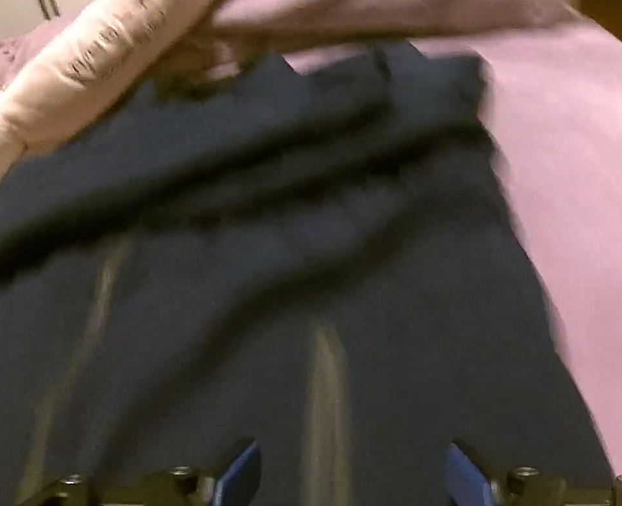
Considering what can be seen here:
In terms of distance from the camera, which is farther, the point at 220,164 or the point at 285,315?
the point at 220,164

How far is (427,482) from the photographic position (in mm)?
161

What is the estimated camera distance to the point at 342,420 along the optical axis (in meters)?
0.189

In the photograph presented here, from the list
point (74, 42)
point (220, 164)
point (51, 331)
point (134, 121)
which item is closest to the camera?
point (51, 331)

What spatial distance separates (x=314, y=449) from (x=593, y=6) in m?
3.223

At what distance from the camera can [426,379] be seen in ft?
0.637

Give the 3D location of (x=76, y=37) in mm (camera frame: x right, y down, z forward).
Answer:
(-348, -331, 605)

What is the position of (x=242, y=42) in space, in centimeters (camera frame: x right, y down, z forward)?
(-10.6, -31.8, 67.2)

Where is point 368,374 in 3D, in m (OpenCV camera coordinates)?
(0.025, 0.052, 0.203)

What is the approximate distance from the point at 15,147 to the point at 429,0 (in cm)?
61.0

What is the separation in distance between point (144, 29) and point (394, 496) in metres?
0.672

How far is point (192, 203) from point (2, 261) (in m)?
0.196

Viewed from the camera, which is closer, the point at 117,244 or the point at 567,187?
the point at 567,187

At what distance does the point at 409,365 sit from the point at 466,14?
51.7 centimetres

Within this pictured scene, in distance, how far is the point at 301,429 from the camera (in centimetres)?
19.0

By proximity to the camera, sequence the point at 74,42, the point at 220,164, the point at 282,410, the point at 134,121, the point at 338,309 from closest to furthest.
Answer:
the point at 282,410 < the point at 338,309 < the point at 220,164 < the point at 134,121 < the point at 74,42

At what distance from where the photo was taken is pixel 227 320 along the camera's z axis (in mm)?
245

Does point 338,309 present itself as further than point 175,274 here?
No

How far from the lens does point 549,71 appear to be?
438mm

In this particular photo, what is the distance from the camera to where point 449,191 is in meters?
0.270

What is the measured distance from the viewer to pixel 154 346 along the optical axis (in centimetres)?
24.8

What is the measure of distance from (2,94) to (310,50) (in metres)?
0.479

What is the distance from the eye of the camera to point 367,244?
25.7cm
